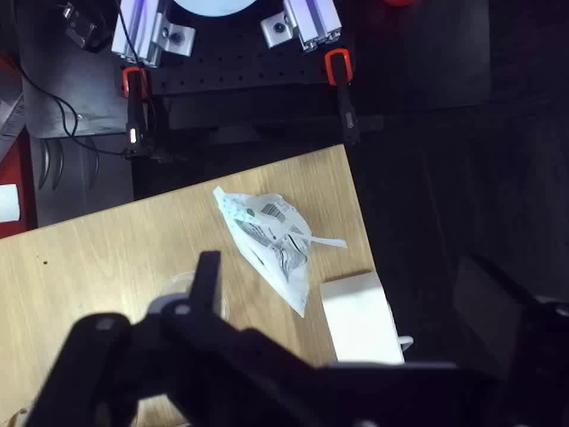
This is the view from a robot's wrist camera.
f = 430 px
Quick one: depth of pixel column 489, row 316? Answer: 142 millimeters
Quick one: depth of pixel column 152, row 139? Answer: 558 millimeters
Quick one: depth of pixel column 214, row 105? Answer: 571 millimeters
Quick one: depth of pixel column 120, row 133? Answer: 577 millimeters
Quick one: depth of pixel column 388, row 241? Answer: 1339 millimeters
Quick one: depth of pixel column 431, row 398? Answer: 88 millimeters
